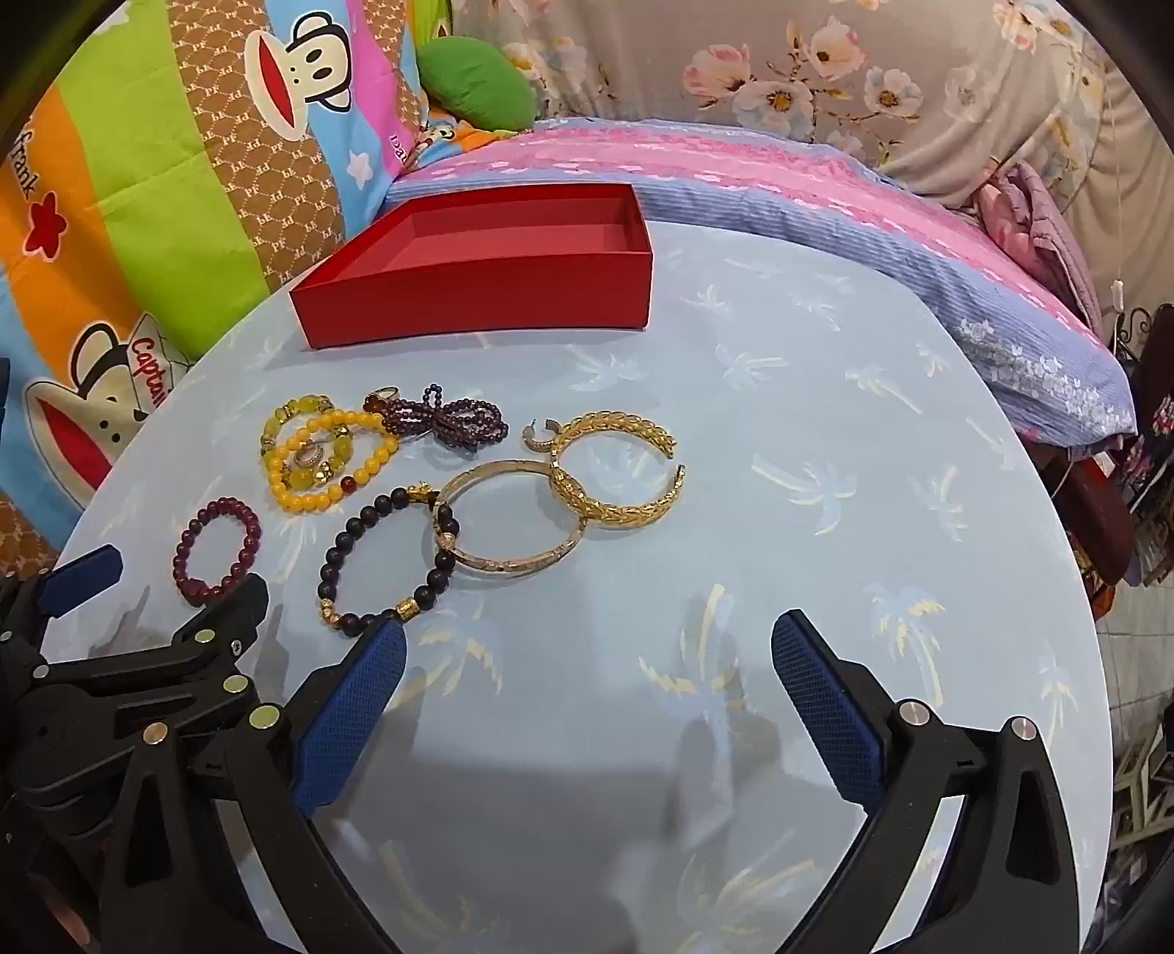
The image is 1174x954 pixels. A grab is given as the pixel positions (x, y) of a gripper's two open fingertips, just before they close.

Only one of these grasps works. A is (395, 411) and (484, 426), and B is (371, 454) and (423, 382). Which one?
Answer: B

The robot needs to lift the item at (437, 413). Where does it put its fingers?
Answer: [[426, 459], [467, 384]]

